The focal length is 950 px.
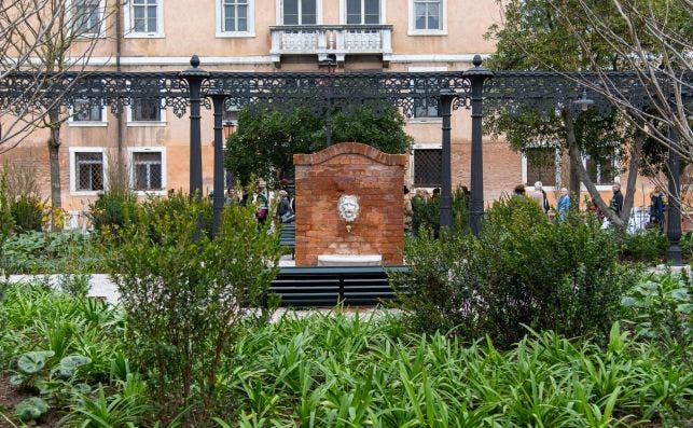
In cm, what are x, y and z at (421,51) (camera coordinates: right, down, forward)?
(277, -598, 3488)

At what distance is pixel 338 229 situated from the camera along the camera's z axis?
528 inches

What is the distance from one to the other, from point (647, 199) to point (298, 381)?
3140cm

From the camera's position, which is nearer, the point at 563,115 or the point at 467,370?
the point at 467,370

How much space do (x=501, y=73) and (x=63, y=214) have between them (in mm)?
10129

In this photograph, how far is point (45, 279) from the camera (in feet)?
31.8

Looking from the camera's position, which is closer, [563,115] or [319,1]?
[563,115]

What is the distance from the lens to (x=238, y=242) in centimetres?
507

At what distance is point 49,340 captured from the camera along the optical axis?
661cm

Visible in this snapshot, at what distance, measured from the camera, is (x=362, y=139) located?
25.6 m

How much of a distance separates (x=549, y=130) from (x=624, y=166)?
12.4 feet

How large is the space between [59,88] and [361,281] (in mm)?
6084

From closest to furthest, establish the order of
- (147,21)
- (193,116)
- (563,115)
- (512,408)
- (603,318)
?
(512,408) < (603,318) < (193,116) < (563,115) < (147,21)

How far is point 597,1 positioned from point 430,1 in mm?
20024

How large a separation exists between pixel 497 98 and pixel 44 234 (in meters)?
8.35

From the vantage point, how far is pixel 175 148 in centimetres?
3494

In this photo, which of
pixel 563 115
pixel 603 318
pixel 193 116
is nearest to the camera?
pixel 603 318

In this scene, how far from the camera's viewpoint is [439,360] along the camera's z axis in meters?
6.02

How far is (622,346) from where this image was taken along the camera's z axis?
6207mm

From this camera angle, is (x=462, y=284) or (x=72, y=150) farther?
(x=72, y=150)

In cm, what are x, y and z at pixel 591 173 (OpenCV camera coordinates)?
(869, -145, 3372)

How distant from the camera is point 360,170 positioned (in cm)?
1340

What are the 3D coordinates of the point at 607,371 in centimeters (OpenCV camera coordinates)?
(154, 93, 561)
